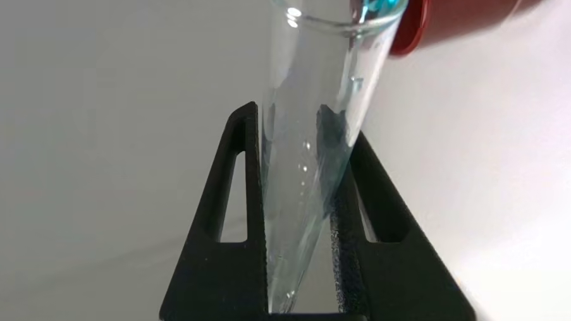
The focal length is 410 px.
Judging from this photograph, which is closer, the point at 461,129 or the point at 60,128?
the point at 461,129

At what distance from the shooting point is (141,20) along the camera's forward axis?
374mm

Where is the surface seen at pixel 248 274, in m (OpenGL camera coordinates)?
(-0.007, -0.021, -0.077)

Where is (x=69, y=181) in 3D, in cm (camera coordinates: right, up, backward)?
(-24.7, -2.4, -45.1)

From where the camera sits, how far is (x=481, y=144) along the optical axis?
344 millimetres

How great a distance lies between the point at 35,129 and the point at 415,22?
1.235 feet

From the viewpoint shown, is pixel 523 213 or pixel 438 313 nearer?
pixel 438 313

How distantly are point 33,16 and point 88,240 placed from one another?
292 mm

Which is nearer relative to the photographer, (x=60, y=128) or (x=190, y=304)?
(x=190, y=304)

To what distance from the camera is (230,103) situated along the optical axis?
46.7 cm

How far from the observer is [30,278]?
521 mm

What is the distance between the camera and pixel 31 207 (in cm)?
45.6

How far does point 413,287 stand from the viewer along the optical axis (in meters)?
0.075

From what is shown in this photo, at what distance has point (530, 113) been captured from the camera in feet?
0.943

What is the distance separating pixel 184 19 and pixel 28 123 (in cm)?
19.2

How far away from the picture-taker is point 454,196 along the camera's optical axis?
40.4 cm

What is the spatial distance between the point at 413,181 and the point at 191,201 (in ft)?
0.909

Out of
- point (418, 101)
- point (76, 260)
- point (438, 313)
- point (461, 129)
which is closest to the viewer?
point (438, 313)

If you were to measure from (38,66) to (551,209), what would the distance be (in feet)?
1.451

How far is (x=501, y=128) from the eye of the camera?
31.7 cm

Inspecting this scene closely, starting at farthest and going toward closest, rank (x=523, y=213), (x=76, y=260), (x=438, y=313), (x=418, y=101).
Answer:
1. (x=76, y=260)
2. (x=418, y=101)
3. (x=523, y=213)
4. (x=438, y=313)

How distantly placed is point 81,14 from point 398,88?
32.0 cm

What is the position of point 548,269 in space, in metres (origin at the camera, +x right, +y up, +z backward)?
(0.194, -0.080, -0.323)
